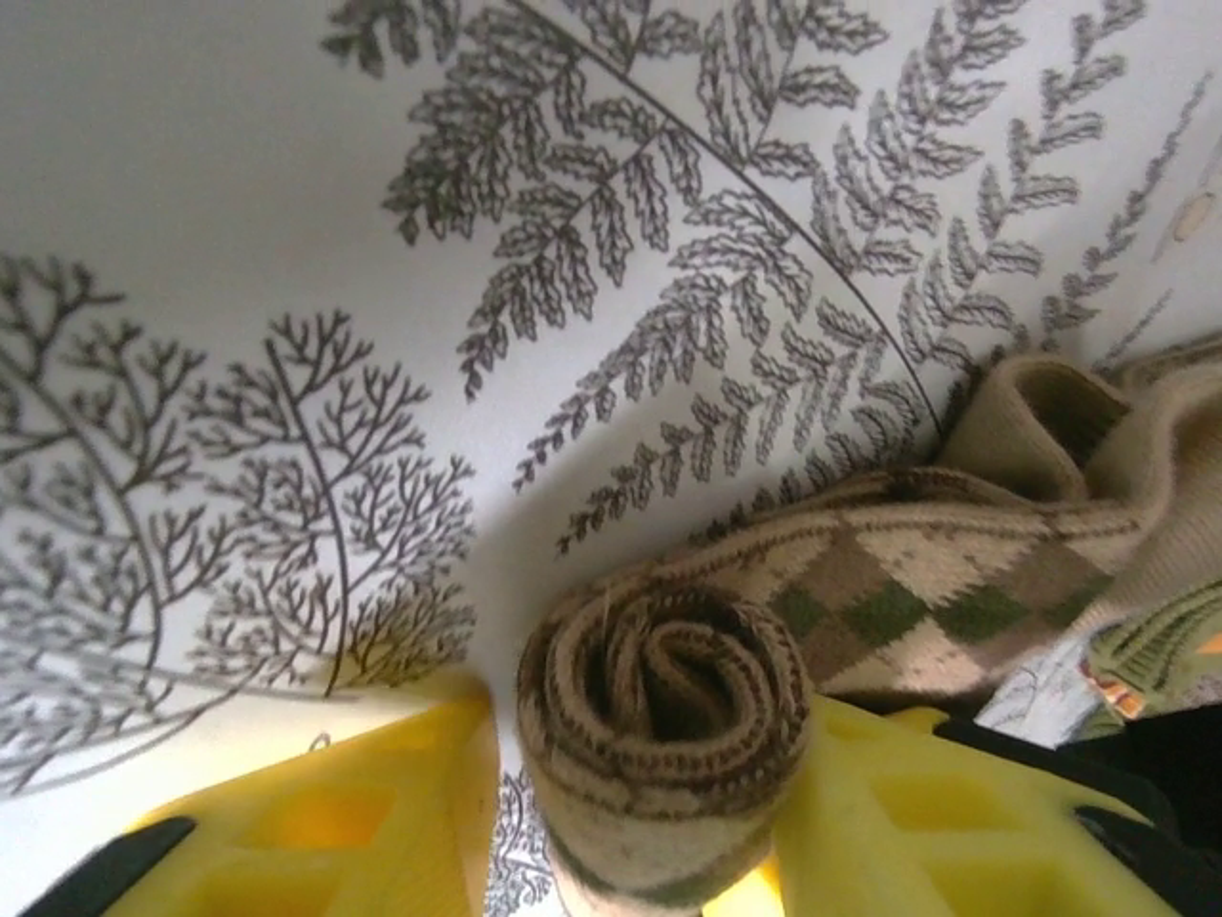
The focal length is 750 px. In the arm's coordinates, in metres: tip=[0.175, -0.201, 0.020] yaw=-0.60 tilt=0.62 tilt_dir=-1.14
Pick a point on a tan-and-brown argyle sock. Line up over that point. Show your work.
Tan-and-brown argyle sock: pixel (657, 671)
Spot straight below the gripper: (631, 732)
Offset right in the picture ≈ 0.002 m
Offset up in the picture ≈ 0.015 m
Picture right, in the arm's axes = (cos(yaw), sin(yaw)) = (cos(-0.60), sin(-0.60)) = (0.825, -0.565)
Picture up, in the arm's axes = (-sin(yaw), cos(yaw)) = (0.565, 0.825)
Move = offset right * picture right + offset up * picture up = 0.002 * (0.825, -0.565) + 0.015 * (0.565, 0.825) = (0.010, 0.011) m
Target = tip + move = (0.175, -0.201) + (0.010, 0.011) = (0.185, -0.190) m
Distance to move = sqrt(0.010^2 + 0.011^2) = 0.015 m
Already lined up (within 0.02 m)? 0.015 < 0.02, so yes
